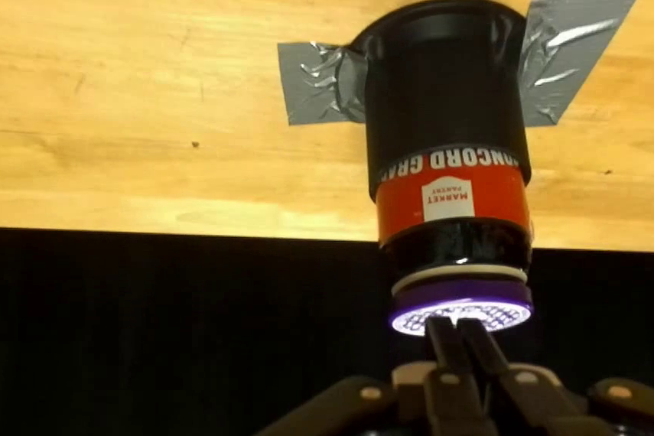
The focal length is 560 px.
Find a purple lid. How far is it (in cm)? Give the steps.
Location: (492, 301)
Edge pixels: (392, 309), (531, 300)
Span in pixels = √((531 − 392)² + (309 − 300)²) = 139 px
Actual span ≈ 5.9 cm
Depth = focal length × actual span / span in pixels = 560 × 5.9 / 139 = 23.8 cm
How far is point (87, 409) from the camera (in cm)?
62.5
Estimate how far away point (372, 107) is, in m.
0.278
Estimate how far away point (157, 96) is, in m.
0.310
